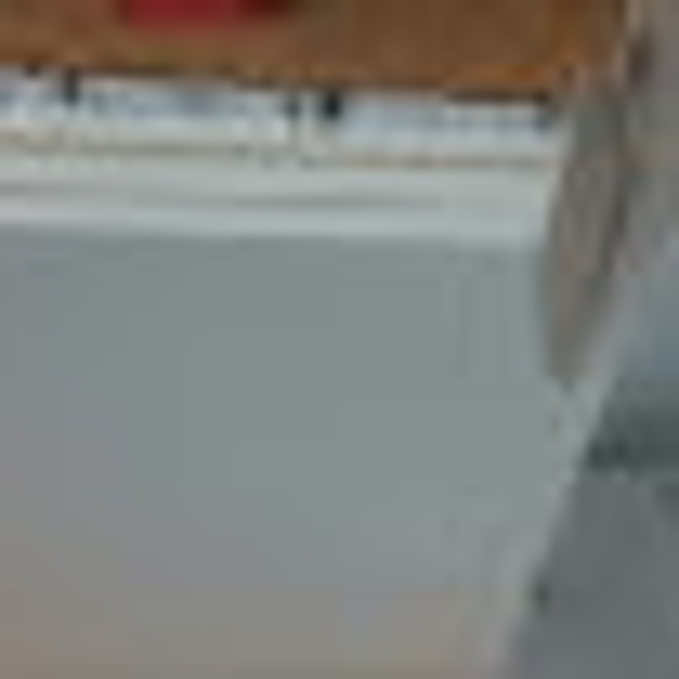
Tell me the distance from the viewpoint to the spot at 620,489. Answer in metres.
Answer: It's roughly 0.925 m from the lens.
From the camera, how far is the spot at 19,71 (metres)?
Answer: Close to 0.330 m.
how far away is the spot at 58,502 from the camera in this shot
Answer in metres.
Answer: 0.378 m, roughly.
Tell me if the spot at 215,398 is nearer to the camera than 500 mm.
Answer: Yes.
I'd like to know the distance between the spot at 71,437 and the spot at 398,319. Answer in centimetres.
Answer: About 9.2 cm.
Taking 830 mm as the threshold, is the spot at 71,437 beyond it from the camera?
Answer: No.
